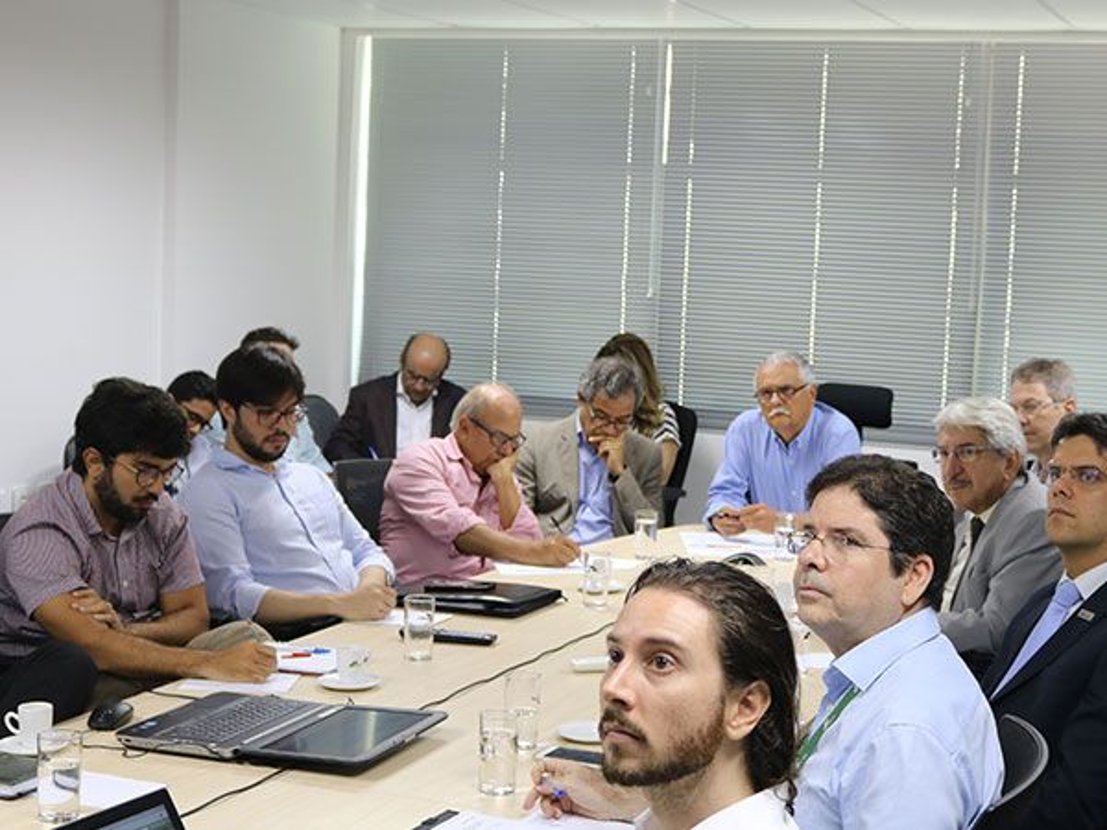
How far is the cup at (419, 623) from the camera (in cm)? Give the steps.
Edges: (419, 593), (419, 662)
Physical span ~ 16.9 cm
Apparent span = 662 - 593 = 69 px
Focal length ~ 1490 px
Depth = focal length * physical span / apparent span = 1490 * 16.9 / 69 = 364.9 cm
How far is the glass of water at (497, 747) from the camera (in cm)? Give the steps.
Edges: (498, 709), (497, 796)
Physical span ~ 15.9 cm
Apparent span = sqrt((498 - 497)**2 + (796 - 709)**2) = 87 px
Depth = focal length * physical span / apparent span = 1490 * 15.9 / 87 = 272.3 cm
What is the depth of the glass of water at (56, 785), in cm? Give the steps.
Edges: (58, 729), (53, 829)
Physical span ~ 16.6 cm
Apparent span = sqrt((58 - 53)**2 + (829 - 729)**2) = 100 px
Depth = focal length * physical span / apparent span = 1490 * 16.6 / 100 = 247.3 cm
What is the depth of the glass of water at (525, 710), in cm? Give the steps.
Edges: (522, 668), (522, 751)
Physical span ~ 16.6 cm
Apparent span = 751 - 668 = 83 px
Depth = focal length * physical span / apparent span = 1490 * 16.6 / 83 = 298.0 cm
